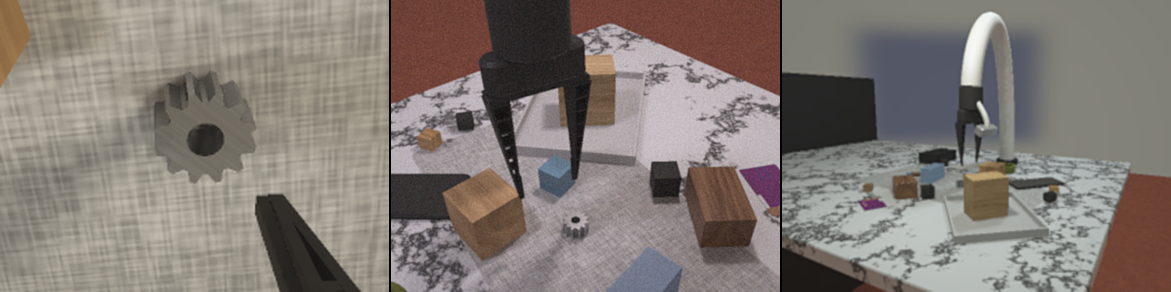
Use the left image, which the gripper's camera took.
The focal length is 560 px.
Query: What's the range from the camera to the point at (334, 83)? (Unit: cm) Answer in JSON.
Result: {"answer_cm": 17.7}
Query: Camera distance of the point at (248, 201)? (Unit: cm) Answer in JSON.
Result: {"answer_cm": 19.6}
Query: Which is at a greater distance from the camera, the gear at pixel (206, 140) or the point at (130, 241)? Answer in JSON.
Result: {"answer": "point at (130, 241)"}
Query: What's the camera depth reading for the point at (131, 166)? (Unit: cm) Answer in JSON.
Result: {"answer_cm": 18.6}
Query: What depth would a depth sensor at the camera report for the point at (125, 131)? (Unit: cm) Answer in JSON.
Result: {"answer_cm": 18.0}
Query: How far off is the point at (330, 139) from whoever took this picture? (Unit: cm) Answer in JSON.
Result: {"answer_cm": 18.6}
